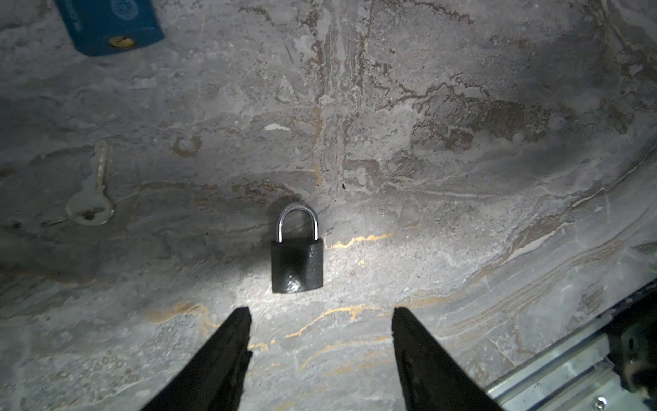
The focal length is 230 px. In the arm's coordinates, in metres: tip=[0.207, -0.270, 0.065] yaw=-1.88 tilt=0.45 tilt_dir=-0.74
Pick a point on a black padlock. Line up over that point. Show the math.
Black padlock: at (296, 264)
Going straight down, the gripper lands at: (306, 278)
Offset right in the image ≈ -0.006 m
Offset up in the image ≈ 0.009 m
Image right, in the arm's axes = (cos(yaw), sin(yaw)) = (cos(-1.88), sin(-1.88)) = (-0.304, -0.953)
Image up, in the arm's axes = (-sin(yaw), cos(yaw)) = (0.953, -0.304)
Move = offset right × image right + offset up × image up = -0.006 × (-0.304, -0.953) + 0.009 × (0.953, -0.304) = (0.010, 0.003) m
Goal = tip + move = (0.207, -0.270) + (0.010, 0.003) = (0.217, -0.267) m
Length of the move = √(0.010² + 0.003²) = 0.010 m
Lined up already (within 0.02 m)? 0.010 < 0.02, so yes
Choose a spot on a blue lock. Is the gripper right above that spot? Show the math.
Blue lock: at (106, 24)
Going straight down, the gripper lands at: (306, 278)
Offset right in the image ≈ -0.091 m
Offset up in the image ≈ 0.122 m
Image right, in the arm's axes = (cos(yaw), sin(yaw)) = (cos(-1.88), sin(-1.88)) = (-0.304, -0.953)
Image up, in the arm's axes = (-sin(yaw), cos(yaw)) = (0.953, -0.304)
Move = offset right × image right + offset up × image up = -0.091 × (-0.304, -0.953) + 0.122 × (0.953, -0.304) = (0.144, 0.050) m
Goal = tip + move = (0.207, -0.270) + (0.144, 0.050) = (0.351, -0.220) m
Length of the move = √(0.144² + 0.050²) = 0.152 m
Lined up (within 0.02 m)? 0.152 ≥ 0.02, so no
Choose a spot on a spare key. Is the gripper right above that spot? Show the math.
Spare key: at (91, 206)
Going straight down, the gripper lands at: (306, 278)
Offset right in the image ≈ -0.112 m
Offset up in the image ≈ 0.043 m
Image right, in the arm's axes = (cos(yaw), sin(yaw)) = (cos(-1.88), sin(-1.88)) = (-0.304, -0.953)
Image up, in the arm's axes = (-sin(yaw), cos(yaw)) = (0.953, -0.304)
Move = offset right × image right + offset up × image up = -0.112 × (-0.304, -0.953) + 0.043 × (0.953, -0.304) = (0.075, 0.094) m
Goal = tip + move = (0.207, -0.270) + (0.075, 0.094) = (0.282, -0.176) m
Length of the move = √(0.075² + 0.094²) = 0.120 m
Lined up (within 0.02 m)? 0.120 ≥ 0.02, so no
